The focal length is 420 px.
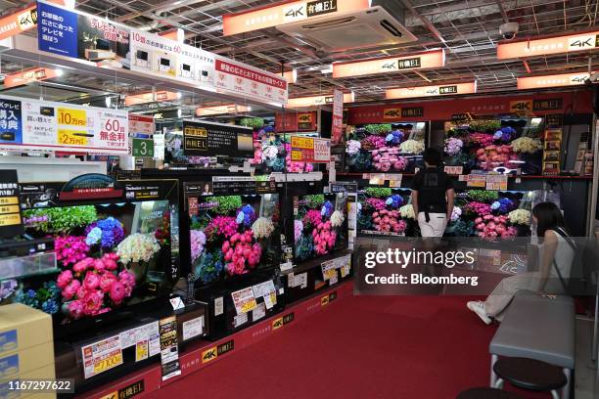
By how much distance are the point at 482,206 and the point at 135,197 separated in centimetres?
581

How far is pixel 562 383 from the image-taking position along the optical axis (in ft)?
6.49

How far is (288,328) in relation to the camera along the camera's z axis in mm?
4059

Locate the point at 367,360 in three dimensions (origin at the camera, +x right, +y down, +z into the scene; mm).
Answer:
(547, 1295, 3398)

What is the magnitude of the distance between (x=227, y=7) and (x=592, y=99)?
5510 mm

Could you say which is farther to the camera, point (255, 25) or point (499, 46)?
point (499, 46)

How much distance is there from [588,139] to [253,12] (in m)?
5.14

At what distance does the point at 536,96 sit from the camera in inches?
259

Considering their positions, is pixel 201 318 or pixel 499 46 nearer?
pixel 201 318

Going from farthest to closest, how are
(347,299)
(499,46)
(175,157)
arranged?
(175,157) → (499,46) → (347,299)

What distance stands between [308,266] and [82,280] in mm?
2511

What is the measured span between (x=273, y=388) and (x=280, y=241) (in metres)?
1.47

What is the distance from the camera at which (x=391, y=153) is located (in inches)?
299

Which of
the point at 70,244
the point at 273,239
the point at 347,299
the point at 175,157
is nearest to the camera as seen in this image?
the point at 70,244

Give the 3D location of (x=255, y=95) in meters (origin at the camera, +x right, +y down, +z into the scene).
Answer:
(-0.65, -1.55, 6.30)

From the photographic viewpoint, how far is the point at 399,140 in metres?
7.54

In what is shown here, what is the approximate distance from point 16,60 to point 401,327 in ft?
16.6

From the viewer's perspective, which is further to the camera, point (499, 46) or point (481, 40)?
point (481, 40)

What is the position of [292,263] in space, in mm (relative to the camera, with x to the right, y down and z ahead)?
(-75, 659, 4340)

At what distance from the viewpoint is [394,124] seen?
7652 millimetres

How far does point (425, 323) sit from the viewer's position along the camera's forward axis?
431 centimetres

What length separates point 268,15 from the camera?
4.52 m

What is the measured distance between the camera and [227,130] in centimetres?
523
